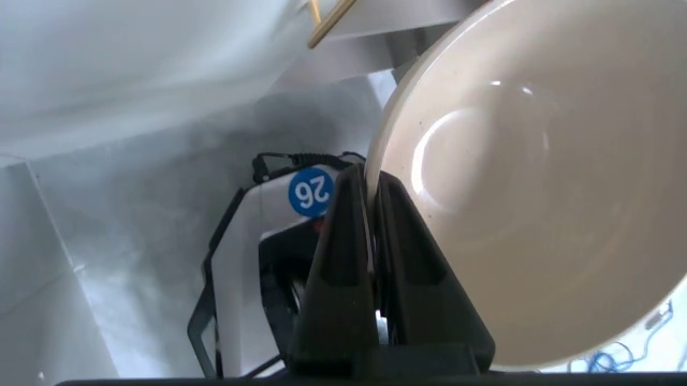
Q1. Can you tell how far the spot at pixel (306,128) is from the camera?
A1. Around 32.9 in

Q2. When you look at this picture and think about how far things are from the camera, which would you say is nearer, the spot at pixel (574,297) or the spot at pixel (106,301)?
A2. The spot at pixel (574,297)

Q3. Can you estimate how far the spot at pixel (135,177) is from the spot at pixel (574,297)?
A3. Around 28.9 in

